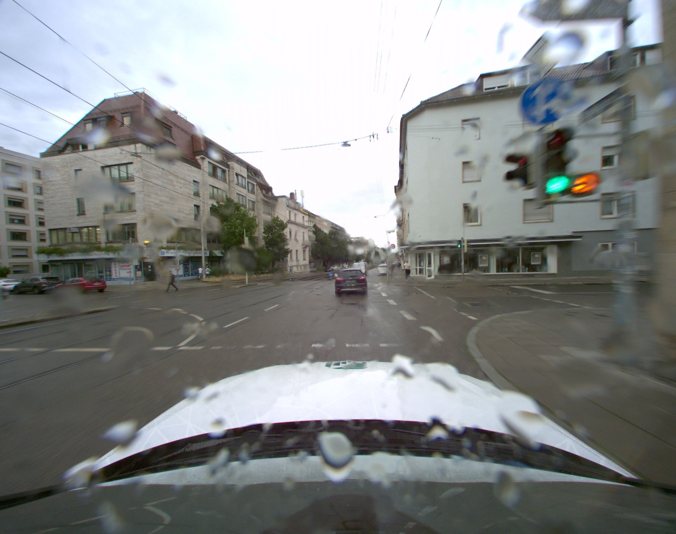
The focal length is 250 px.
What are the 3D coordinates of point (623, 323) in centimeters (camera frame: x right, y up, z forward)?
(385, -79, 346)

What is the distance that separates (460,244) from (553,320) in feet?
38.4

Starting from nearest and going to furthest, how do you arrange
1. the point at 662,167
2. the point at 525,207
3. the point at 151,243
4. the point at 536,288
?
1. the point at 662,167
2. the point at 536,288
3. the point at 525,207
4. the point at 151,243

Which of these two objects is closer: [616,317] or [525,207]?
[616,317]

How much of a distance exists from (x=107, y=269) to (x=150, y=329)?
97.9 ft

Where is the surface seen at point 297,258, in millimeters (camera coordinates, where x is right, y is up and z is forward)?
(-10201, 1499, 56996)

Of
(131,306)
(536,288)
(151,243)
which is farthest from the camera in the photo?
(151,243)

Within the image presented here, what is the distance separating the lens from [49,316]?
8.32m

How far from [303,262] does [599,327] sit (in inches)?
2232

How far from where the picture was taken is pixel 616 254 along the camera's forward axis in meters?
3.45

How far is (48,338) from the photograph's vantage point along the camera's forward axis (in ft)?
19.0

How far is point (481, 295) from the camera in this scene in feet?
39.4

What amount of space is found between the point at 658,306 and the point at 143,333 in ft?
31.1

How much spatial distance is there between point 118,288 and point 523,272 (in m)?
33.9

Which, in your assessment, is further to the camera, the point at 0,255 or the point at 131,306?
the point at 0,255

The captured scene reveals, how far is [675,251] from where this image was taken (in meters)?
2.92

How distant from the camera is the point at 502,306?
29.0 ft

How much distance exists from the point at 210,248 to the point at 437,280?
30.9 metres

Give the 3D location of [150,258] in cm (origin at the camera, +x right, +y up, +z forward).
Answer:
(-2151, 83, 2828)

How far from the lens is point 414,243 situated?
20779 millimetres

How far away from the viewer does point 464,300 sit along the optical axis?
411 inches

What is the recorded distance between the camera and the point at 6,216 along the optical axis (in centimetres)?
4106

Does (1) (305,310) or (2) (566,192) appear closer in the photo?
(2) (566,192)
